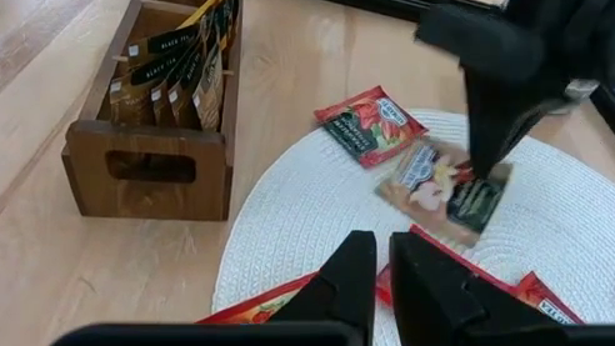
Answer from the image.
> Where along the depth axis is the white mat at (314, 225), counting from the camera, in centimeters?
approximately 25.1 cm
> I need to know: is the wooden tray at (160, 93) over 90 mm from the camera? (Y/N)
Y
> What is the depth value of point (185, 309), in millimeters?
approximately 204 mm
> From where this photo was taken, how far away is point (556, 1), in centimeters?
approximately 19.8 cm
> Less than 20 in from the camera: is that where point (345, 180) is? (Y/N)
Y
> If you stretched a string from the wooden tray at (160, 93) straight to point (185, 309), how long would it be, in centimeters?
approximately 10.6 cm
